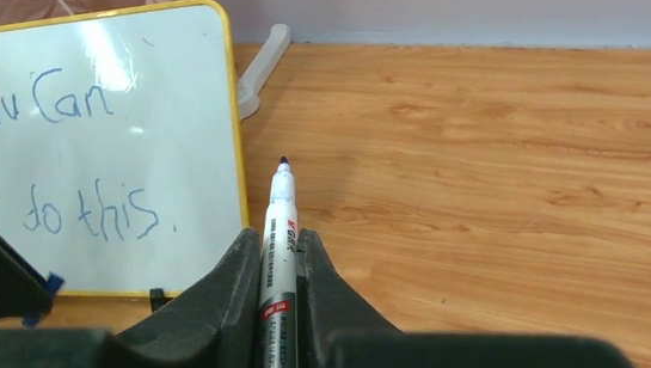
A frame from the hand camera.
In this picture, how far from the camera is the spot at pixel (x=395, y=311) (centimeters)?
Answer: About 48.3 cm.
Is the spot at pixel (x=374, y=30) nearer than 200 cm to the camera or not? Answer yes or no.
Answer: Yes.
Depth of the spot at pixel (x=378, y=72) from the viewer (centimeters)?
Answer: About 74.9 cm.
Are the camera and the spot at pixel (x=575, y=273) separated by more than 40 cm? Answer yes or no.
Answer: Yes.
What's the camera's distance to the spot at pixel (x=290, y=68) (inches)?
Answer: About 31.3 in.
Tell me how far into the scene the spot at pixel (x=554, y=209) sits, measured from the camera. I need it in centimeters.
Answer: About 53.2 cm.
